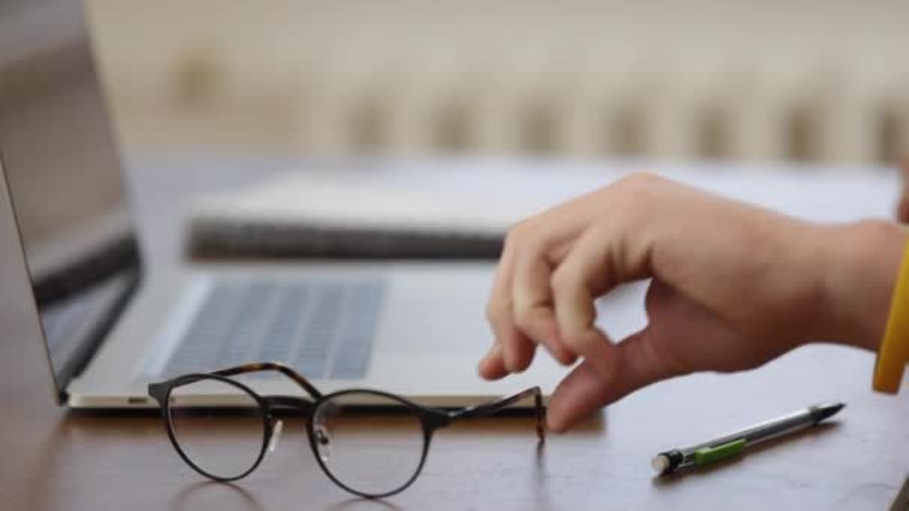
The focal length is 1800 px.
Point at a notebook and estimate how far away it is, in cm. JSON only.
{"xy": [352, 220], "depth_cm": 113.1}
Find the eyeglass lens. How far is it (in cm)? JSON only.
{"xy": [368, 443], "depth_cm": 80.9}
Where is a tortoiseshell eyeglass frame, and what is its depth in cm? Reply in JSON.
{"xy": [316, 401], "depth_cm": 78.1}
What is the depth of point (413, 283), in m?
1.044
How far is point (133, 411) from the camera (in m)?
0.849
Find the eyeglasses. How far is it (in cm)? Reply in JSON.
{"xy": [328, 426], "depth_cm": 79.8}
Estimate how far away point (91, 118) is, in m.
0.991
